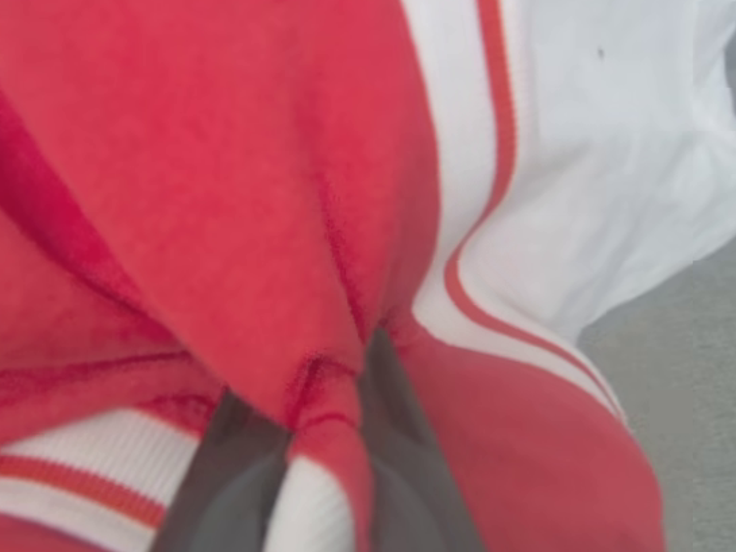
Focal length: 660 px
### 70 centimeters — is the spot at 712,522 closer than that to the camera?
yes

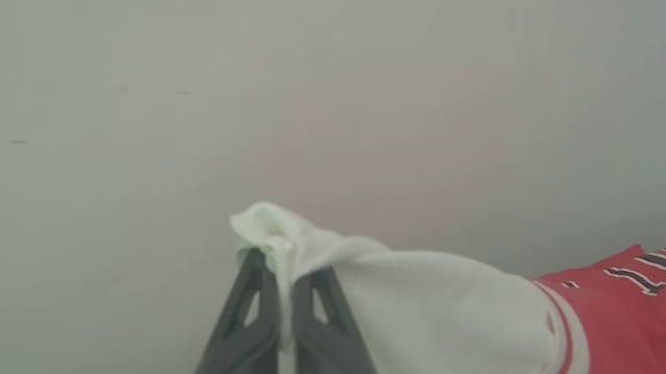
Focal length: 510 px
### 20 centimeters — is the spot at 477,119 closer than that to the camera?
no

